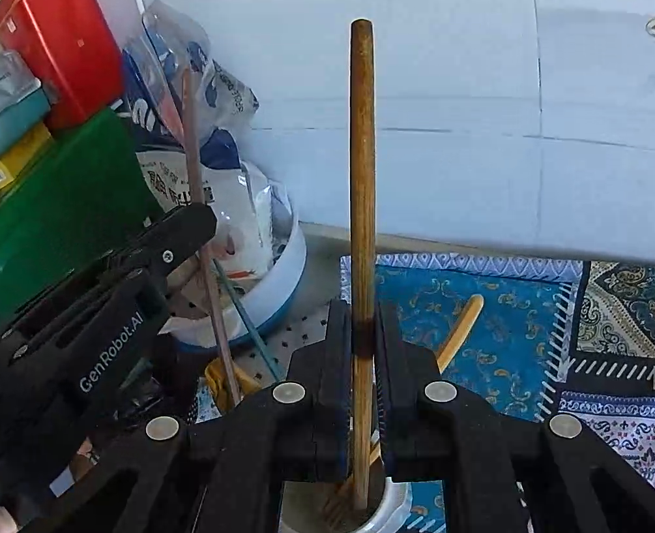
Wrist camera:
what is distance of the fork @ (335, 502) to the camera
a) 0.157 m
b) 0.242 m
b
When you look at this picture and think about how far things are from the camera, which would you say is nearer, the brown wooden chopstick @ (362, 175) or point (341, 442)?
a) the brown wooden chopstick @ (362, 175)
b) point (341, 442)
b
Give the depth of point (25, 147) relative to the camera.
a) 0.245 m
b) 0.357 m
b
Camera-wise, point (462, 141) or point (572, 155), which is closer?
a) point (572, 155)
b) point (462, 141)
a
